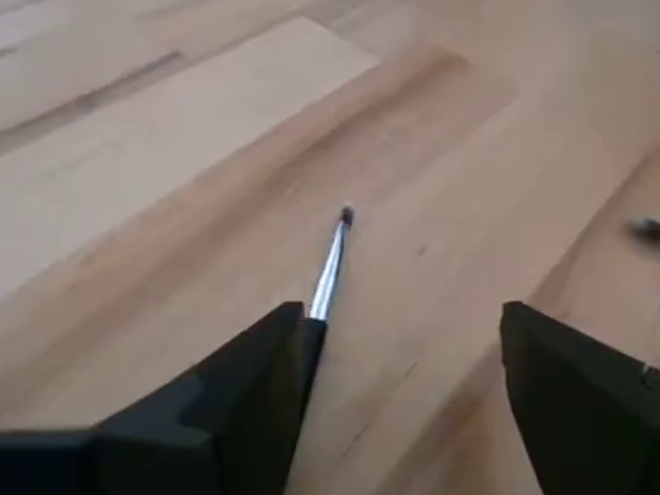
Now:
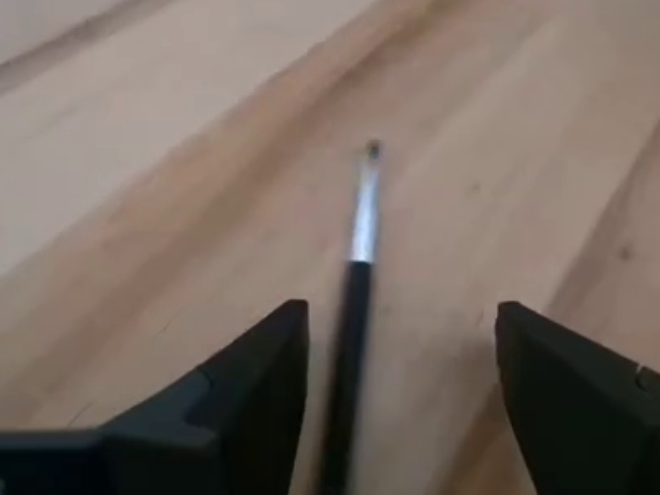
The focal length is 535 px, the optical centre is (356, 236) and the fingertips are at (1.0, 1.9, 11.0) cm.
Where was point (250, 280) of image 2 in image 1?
[202, 325]
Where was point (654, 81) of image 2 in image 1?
[611, 156]
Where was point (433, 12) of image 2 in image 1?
[404, 90]
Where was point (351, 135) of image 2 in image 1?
[315, 199]
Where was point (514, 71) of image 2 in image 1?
[475, 144]
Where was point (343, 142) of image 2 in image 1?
[307, 204]
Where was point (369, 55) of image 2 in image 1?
[339, 127]
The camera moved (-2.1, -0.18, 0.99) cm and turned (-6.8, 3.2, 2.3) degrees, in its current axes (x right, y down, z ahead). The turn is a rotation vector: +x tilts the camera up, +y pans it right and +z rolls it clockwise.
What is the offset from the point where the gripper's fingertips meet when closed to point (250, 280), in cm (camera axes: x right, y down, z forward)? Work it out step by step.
Match in image 1: (202, 325)
Lens distortion: small
Without the rotation = (202, 325) rotated by (6.8, -3.2, -2.3) degrees = (174, 268)
Shift in x = 174 - 250 = -76 px
Pixels from centre = 174 - 356 = -182 px
Depth = (focal length * move right - pixels from centre * move ahead) / shift = (535 * (-2.1) - (-182) * 0.99) / (-76) = (-1123.5 - (-180.18)) / (-76) = -943.32 / (-76) = 12.4 cm
Right of the camera = (x - centre x) * depth / focal length = (250 - 356) * 12.4 / 535 = -2.5 cm
Down from the camera = (y - centre y) * depth / focal length = (280 - 236) * 12.4 / 535 = 1.0 cm
Offset = (right, down, depth) - fingertips = (-2.5, 1.0, 12.4) - (1.0, 1.9, 11.0) = (-3.5, -0.9, 1.4) cm
Would the fingertips close on that exact spot? no
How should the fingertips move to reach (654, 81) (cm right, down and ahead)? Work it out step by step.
Match in image 1: (611, 156)
Lens distortion: small
Without the rotation = (611, 156) rotated by (6.8, -3.2, -2.3) degrees = (577, 83)
Shift in x = 577 - 654 = -77 px
Pixels from centre = 577 - 356 = 221 px
Depth = (focal length * move right - pixels from centre * move ahead) / shift = (535 * (-2.1) - 221 * 0.99) / (-77) = (-1123.5 - 218.79) / (-77) = -1342.29 / (-77) = 17.4 cm
Right of the camera = (x - centre x) * depth / focal length = (654 - 356) * 17.4 / 535 = 9.7 cm
Down from the camera = (y - centre y) * depth / focal length = (81 - 236) * 17.4 / 535 = -5.0 cm
Offset = (right, down, depth) - fingertips = (9.7, -5.0, 17.4) - (1.0, 1.9, 11.0) = (8.7, -6.9, 6.4) cm
Would the fingertips close on that exact spot? no
